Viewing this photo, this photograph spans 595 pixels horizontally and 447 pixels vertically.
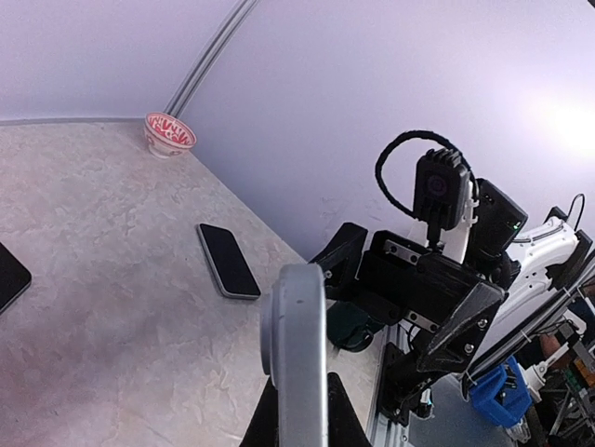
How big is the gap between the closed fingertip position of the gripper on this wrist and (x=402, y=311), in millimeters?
176

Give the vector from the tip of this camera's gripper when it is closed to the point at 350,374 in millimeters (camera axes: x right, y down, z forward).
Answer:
(83, 191, 393)

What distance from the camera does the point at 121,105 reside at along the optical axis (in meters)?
0.612

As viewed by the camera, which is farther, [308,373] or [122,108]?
[122,108]

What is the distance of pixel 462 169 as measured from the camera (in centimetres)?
19.4

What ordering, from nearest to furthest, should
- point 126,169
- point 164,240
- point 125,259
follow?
point 125,259 < point 164,240 < point 126,169

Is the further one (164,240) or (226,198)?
(226,198)

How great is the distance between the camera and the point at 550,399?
264.2 cm

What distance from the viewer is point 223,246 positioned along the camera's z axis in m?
0.518

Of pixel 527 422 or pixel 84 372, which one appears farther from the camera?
pixel 527 422

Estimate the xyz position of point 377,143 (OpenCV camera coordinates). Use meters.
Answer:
(0.167, -0.168, 0.664)

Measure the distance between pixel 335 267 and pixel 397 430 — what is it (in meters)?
0.374

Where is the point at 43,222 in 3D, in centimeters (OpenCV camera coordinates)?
(-30.4, -0.2, 30.8)

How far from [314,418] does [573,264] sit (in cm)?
55.8

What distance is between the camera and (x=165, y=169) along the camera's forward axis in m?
0.587

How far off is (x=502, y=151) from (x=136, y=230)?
691mm

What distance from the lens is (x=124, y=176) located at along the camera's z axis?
0.484m

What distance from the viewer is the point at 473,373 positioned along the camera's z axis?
2.288ft

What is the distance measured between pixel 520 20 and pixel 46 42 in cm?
89.1

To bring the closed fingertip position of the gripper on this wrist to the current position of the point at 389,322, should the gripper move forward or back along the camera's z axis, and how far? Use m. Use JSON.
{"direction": "forward", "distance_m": 0.155}

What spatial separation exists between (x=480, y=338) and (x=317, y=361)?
0.176 meters

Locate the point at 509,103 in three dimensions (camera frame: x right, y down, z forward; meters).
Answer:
(0.440, -0.250, 0.555)

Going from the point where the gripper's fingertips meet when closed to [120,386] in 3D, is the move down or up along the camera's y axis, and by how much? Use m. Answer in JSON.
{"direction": "down", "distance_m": 0.099}

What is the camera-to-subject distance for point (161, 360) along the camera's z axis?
0.988ft

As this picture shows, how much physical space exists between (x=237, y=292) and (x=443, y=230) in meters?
0.317

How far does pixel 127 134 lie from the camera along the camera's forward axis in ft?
1.912

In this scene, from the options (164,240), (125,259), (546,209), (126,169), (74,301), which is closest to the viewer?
(74,301)
